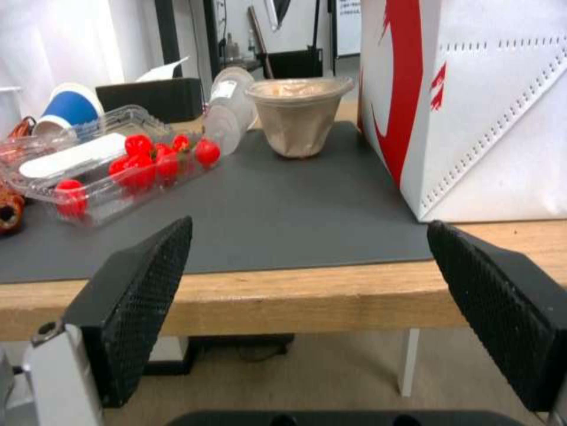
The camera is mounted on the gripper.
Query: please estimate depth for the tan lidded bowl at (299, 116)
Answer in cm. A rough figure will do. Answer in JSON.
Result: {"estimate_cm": 34}
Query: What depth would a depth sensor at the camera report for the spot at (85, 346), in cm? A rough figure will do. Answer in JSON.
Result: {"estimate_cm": 7}
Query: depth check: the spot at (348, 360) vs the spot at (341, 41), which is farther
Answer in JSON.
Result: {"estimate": "spot at (341, 41)"}
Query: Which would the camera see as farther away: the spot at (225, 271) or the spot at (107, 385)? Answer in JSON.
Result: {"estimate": "spot at (225, 271)"}
